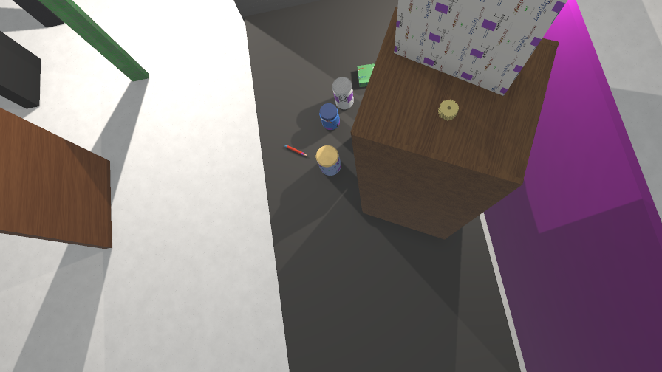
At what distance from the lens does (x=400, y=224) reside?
131.4cm

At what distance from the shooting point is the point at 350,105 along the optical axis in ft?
4.73

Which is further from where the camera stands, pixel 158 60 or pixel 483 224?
pixel 158 60

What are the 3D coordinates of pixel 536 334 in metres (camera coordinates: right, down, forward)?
(0.820, 0.596, 1.619)

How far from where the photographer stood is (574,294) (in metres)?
1.25

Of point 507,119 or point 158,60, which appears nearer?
point 507,119

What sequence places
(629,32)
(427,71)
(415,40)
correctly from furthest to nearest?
(629,32), (427,71), (415,40)

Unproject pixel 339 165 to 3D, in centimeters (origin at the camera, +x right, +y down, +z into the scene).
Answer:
(2.9, -6.8, 136.1)

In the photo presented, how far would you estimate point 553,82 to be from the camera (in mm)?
1142

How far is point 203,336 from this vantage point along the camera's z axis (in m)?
1.99

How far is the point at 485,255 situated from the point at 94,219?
6.092 ft

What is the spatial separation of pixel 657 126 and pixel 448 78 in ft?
6.46

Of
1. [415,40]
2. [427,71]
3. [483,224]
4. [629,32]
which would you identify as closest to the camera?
[415,40]

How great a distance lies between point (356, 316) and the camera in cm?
127.7

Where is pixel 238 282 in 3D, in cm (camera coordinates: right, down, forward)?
(-46.8, 48.7, 204.3)

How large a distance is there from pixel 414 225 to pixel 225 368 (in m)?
1.28

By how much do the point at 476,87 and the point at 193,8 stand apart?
2311 mm

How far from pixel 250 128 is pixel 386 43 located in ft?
5.36

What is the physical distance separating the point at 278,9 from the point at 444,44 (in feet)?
3.78

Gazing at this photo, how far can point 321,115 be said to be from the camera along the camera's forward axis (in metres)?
1.36

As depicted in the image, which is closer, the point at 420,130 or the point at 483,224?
the point at 420,130

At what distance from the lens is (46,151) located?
181.6 cm

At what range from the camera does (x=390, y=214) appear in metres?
1.22
